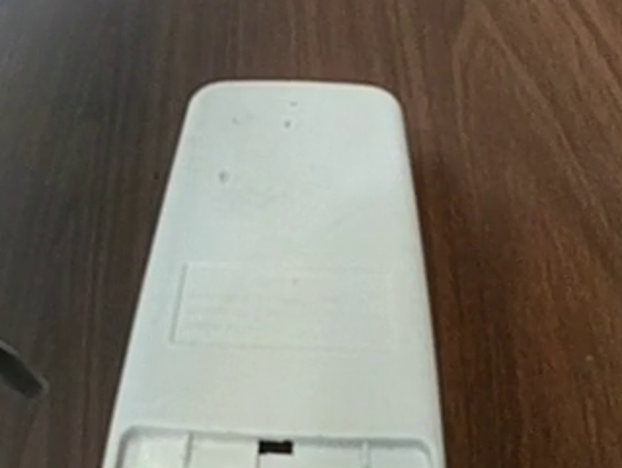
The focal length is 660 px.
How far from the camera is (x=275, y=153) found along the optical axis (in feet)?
0.46

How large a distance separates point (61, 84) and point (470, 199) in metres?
0.29

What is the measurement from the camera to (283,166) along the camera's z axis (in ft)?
0.45

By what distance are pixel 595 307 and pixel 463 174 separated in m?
0.05

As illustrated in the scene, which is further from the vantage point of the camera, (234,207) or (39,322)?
(39,322)

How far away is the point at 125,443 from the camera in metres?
0.10

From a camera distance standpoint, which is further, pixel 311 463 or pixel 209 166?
pixel 209 166

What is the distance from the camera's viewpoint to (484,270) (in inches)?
5.78

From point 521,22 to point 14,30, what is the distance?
1.523ft

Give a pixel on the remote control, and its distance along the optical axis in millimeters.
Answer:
(283, 266), 118 millimeters

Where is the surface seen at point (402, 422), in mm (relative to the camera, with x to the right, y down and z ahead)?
(14, 29, 99)

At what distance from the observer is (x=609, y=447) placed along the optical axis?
11.2 cm

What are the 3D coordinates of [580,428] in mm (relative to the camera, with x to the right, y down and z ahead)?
(53, 37, 118)

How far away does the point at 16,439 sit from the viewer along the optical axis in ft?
0.74

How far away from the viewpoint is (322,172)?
0.14m

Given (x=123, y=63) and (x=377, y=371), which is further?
(x=123, y=63)

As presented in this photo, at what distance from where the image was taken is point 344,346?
108mm

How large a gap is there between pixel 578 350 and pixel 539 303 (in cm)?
1.4
